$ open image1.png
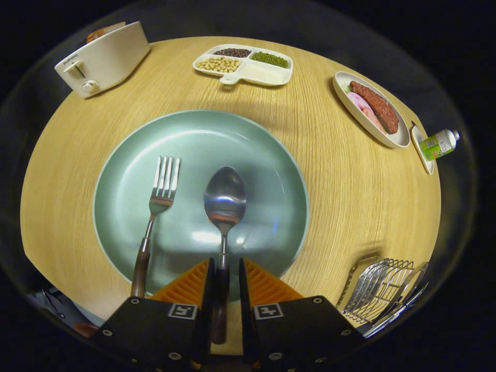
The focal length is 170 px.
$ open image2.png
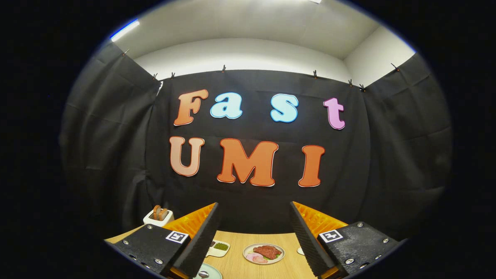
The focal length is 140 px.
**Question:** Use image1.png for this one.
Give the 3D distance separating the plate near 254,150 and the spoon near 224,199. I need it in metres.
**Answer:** 0.066

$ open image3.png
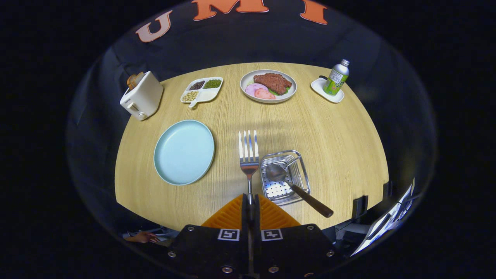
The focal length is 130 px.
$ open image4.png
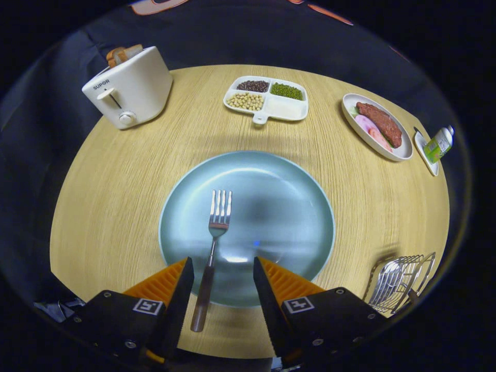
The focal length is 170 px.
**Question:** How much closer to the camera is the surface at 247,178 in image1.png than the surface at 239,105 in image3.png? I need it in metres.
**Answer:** 0.228

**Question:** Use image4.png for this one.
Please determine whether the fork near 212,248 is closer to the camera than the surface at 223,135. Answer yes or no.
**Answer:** yes

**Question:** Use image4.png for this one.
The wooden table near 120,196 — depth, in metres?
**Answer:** 0.226

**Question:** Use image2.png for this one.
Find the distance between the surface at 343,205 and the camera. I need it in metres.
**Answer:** 0.707

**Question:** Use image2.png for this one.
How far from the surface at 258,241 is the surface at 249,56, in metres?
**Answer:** 1.688

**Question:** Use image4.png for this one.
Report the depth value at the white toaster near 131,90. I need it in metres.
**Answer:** 0.198

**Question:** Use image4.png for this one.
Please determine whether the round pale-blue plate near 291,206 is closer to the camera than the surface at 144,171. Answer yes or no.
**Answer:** yes

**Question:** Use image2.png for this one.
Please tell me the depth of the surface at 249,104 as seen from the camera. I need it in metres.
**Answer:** 0.902

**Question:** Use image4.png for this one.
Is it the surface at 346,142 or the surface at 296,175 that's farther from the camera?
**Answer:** surface at 346,142

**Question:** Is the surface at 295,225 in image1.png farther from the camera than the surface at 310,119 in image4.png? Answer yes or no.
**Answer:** no

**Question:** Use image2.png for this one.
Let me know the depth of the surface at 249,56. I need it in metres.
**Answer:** 1.092

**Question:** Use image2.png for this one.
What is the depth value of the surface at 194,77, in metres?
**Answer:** 1.023

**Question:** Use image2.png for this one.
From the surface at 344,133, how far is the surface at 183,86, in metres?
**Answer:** 1.374

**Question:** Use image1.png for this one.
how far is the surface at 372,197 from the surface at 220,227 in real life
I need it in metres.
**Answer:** 0.219

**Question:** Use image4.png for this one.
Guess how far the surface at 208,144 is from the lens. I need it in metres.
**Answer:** 0.266

